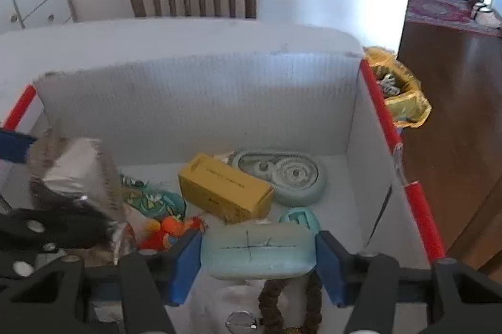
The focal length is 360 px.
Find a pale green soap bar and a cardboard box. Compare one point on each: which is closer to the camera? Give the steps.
Pale green soap bar: at (240, 250), depth ≈ 13.5 cm
Cardboard box: at (234, 196), depth ≈ 26.4 cm
Compare the depths: 13.5 < 26.4
Closer: pale green soap bar
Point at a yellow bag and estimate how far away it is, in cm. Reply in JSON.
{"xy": [408, 107], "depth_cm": 118.1}
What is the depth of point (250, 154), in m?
0.317
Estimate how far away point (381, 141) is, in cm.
21.7
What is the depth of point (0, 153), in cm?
16.0
